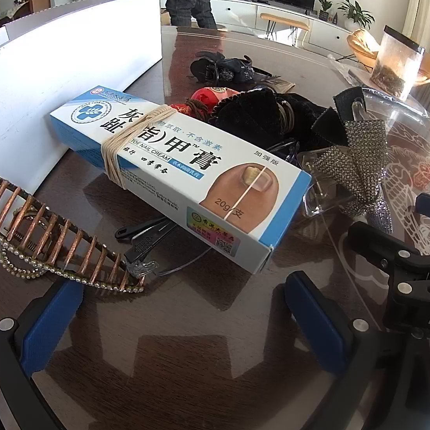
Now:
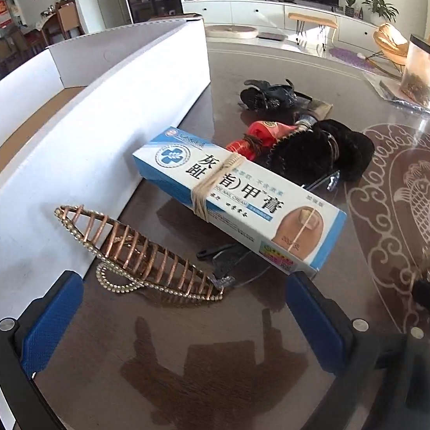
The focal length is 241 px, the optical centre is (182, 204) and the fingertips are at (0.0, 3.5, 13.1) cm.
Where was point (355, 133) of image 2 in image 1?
[317, 106]
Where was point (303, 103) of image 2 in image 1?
[262, 78]
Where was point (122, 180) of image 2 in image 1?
[42, 147]
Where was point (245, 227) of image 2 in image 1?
[164, 188]
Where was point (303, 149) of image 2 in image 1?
[242, 104]
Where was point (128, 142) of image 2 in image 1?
[49, 102]
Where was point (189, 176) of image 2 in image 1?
[103, 130]
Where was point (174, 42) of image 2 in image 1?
[119, 6]
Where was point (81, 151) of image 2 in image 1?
out of view
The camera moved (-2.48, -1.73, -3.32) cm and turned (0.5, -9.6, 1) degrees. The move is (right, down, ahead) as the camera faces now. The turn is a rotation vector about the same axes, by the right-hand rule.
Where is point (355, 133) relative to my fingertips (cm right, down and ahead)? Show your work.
Match in image 1: (317, 106)
Lens distortion: too large to triangulate
Depth ≈ 17.0 cm
Right of the camera ≈ 15.7 cm
Down from the camera ≈ -6.4 cm
Offset = (right, down, depth) - fingertips = (15.7, -6.4, 17.0) - (0.0, 3.5, 13.1) = (15.7, -9.9, 3.9) cm
Between the fingers? no
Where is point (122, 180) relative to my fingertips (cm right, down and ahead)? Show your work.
Match in image 1: (42, 147)
Lens distortion: too large to triangulate
Depth ≈ 19.2 cm
Right of the camera = (x - centre x) * depth / focal length = (122 - 182) * 19.2 / 241 = -4.8 cm
Down from the camera = (y - centre y) * depth / focal length = (180 - 204) * 19.2 / 241 = -1.9 cm
Offset = (right, down, depth) - fingertips = (-4.8, -1.9, 19.2) - (0.0, 3.5, 13.1) = (-4.8, -5.4, 6.1) cm
Between the fingers? no
